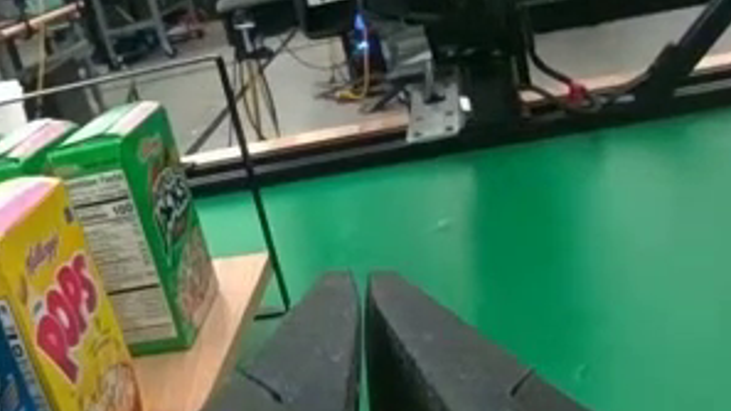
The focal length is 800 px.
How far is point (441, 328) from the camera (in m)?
0.084
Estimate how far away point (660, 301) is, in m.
0.440
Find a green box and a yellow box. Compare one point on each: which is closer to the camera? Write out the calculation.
Green box: at (114, 161), depth ≈ 39.7 cm
Yellow box: at (3, 254), depth ≈ 28.6 cm
Comparison: 28.6 < 39.7
Closer: yellow box
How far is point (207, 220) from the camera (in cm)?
74.4
